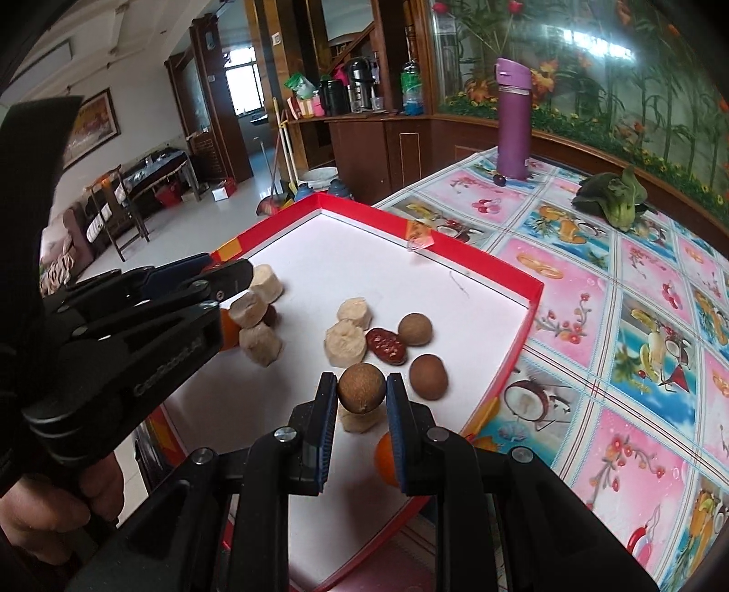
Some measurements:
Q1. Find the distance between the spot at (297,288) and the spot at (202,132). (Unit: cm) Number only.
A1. 424.1

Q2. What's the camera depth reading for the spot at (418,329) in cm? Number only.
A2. 17.7

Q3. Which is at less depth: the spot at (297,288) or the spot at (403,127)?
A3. spot at (297,288)

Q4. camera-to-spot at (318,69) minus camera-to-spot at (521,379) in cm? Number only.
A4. 130.5

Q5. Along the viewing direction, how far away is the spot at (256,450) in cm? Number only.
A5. 6.5

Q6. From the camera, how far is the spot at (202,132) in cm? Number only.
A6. 291.2

